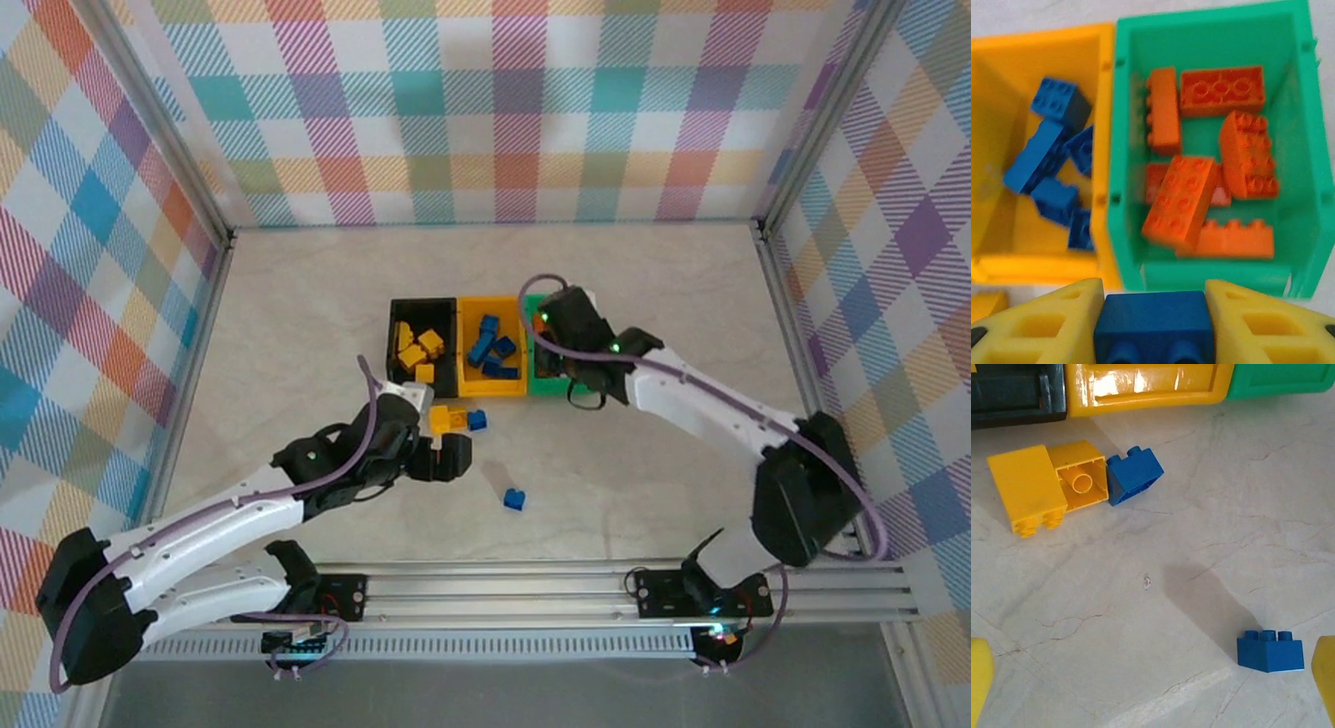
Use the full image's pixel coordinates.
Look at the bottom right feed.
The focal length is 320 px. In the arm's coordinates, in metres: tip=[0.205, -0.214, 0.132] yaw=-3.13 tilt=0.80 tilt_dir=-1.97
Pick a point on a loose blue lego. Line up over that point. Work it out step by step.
Loose blue lego: at (1270, 650)
Spot straight below the gripper: (1079, 637)
Gap right in the image ≈ 0.117 m
Gap up in the image ≈ -0.010 m
Image right, in the arm's axes = (cos(yaw), sin(yaw)) = (cos(-3.13), sin(-3.13)) = (-1.000, -0.012)
Image up, in the arm's axes = (-sin(yaw), cos(yaw)) = (0.012, -1.000)
Move = gap right × image right + gap up × image up = 0.117 × (-1.000, -0.012) + (-0.010) × (0.012, -1.000) = (-0.117, 0.009) m
New position = tip + move = (0.205, -0.214) + (-0.117, 0.009) = (0.088, -0.205) m
Distance to move = √((-0.117)² + 0.009²) = 0.117 m
Lined up to begin with (within 0.02 m)? 0.117 ≥ 0.02, so no
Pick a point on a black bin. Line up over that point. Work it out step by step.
Black bin: at (975, 402)
Spot straight below the gripper: (1079, 637)
Gap right in the image ≈ -0.069 m
Gap up in the image ≈ 0.122 m
Image right, in the arm's axes = (cos(yaw), sin(yaw)) = (cos(-3.13), sin(-3.13)) = (-1.000, -0.012)
Image up, in the arm's axes = (-sin(yaw), cos(yaw)) = (0.012, -1.000)
Move = gap right × image right + gap up × image up = -0.069 × (-1.000, -0.012) + 0.122 × (0.012, -1.000) = (0.070, -0.121) m
New position = tip + move = (0.205, -0.214) + (0.070, -0.121) = (0.275, -0.335) m
Distance to move = √(0.070² + (-0.121)²) = 0.140 m
Lined up to begin with (within 0.02 m)? 0.140 ≥ 0.02, so no
